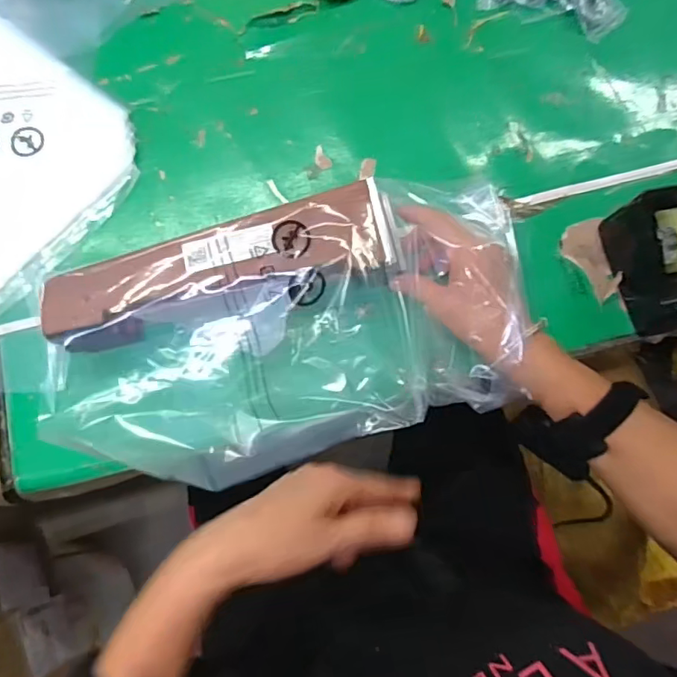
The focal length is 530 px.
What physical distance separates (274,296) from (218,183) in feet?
0.505

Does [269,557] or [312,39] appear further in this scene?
[312,39]

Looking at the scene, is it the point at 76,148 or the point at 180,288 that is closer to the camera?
the point at 180,288

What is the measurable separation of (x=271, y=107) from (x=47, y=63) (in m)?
0.238

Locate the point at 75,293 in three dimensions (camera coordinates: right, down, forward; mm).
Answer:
(-222, -36, 440)

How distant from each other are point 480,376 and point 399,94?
310 mm

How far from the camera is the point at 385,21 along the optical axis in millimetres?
567

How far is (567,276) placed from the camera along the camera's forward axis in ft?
1.637

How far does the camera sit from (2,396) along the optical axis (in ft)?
1.539

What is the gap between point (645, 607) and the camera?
69.9 centimetres

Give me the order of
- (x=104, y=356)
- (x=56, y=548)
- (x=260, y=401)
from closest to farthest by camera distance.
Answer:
(x=260, y=401)
(x=104, y=356)
(x=56, y=548)

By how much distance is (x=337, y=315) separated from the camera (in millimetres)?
441

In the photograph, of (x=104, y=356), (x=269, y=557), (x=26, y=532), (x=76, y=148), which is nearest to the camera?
(x=269, y=557)

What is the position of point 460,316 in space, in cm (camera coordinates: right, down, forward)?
(9.9, -1.6, 43.7)

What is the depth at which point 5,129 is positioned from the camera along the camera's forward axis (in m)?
0.531

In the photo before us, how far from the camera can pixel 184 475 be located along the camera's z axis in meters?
0.410

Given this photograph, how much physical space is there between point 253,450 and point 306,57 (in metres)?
0.403

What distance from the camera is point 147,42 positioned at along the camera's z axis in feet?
1.850

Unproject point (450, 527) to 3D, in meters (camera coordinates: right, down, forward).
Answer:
(0.109, 0.187, 0.509)

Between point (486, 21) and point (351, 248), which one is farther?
point (486, 21)

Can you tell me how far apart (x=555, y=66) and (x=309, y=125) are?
253 mm

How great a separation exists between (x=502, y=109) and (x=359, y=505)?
418 mm

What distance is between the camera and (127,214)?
1.695ft
